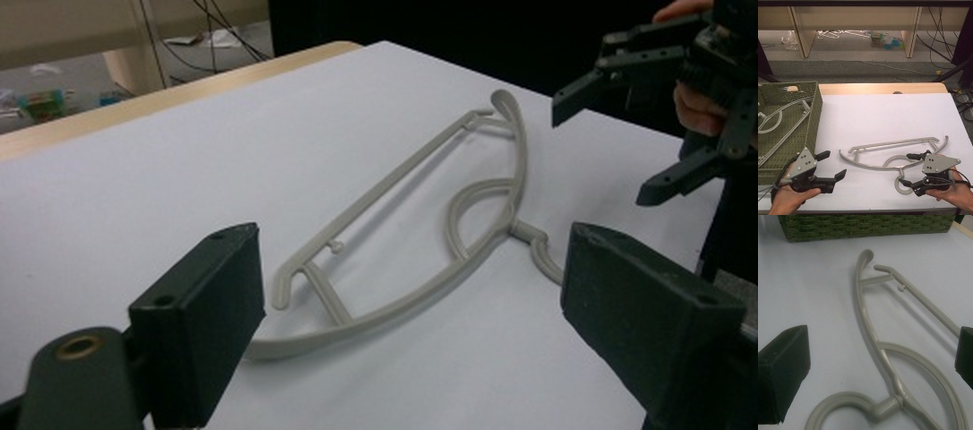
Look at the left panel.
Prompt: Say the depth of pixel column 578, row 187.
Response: 385 millimeters

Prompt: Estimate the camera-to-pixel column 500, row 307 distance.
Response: 271 millimeters

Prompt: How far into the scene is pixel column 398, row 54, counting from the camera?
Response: 638 millimeters

